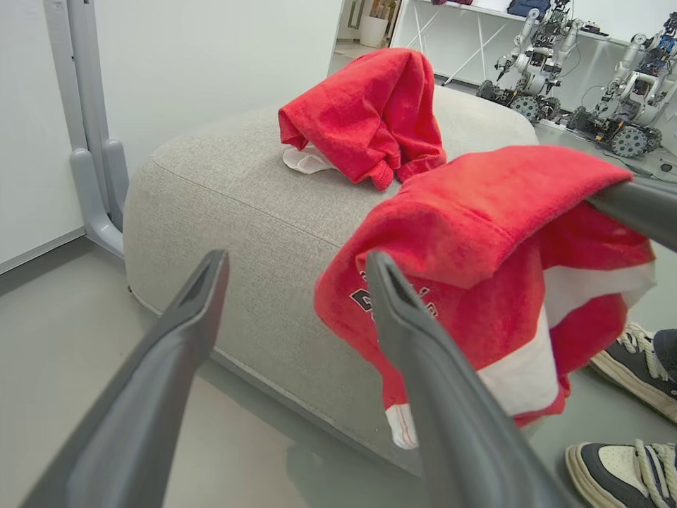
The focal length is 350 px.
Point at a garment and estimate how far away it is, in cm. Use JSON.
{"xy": [363, 117], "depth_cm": 35.8}
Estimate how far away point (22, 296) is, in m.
0.62
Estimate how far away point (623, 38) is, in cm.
269.5
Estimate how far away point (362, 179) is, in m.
0.37
